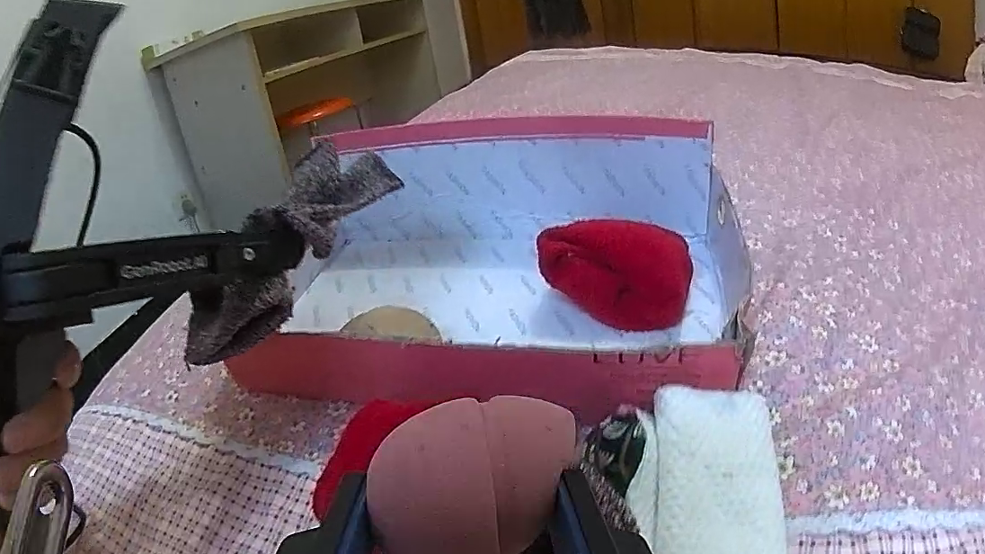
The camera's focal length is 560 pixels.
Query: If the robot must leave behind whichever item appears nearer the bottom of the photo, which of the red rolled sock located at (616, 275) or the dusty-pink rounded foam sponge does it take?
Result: The red rolled sock.
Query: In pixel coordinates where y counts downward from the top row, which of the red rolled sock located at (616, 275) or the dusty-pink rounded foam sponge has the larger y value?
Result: The dusty-pink rounded foam sponge.
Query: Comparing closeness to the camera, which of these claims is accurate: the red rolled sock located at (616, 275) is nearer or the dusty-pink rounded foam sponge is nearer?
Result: The dusty-pink rounded foam sponge is nearer.
